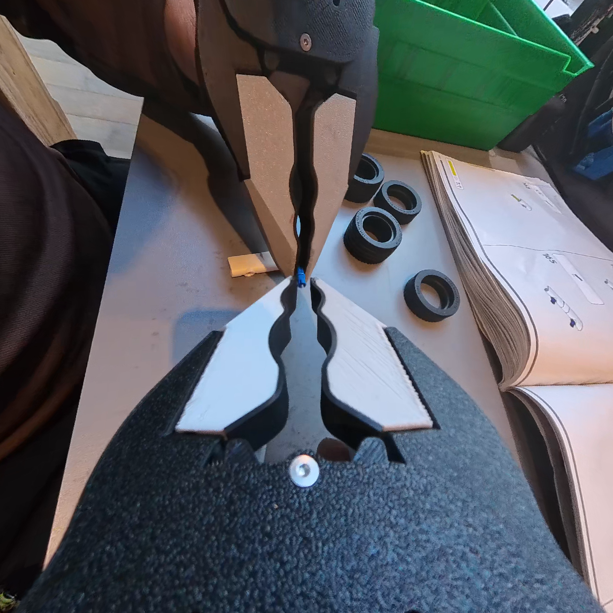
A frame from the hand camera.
Input: Measure the open instruction booklet at (x=530, y=265) to the green bin at (x=464, y=66), straight line. In cm, please. No need to be exact. Format: JSON
Output: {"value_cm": 20}
Input: I'd like the distance from the camera to the open instruction booklet at (x=530, y=265). In cm, please. No need to be exact. Format: JSON
Output: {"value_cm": 22}
Input: is point (x=511, y=443) more distant from the lens than the green bin at (x=464, y=66)
Format: JSON
Output: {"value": false}
Input: For point (x=410, y=300) and point (x=476, y=107), which is farther from the camera? Format: JSON
Output: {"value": "point (x=476, y=107)"}
Input: I'm trying to tell which is farther from the camera, point (x=422, y=11) or point (x=431, y=488). Format: JSON
Output: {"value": "point (x=422, y=11)"}
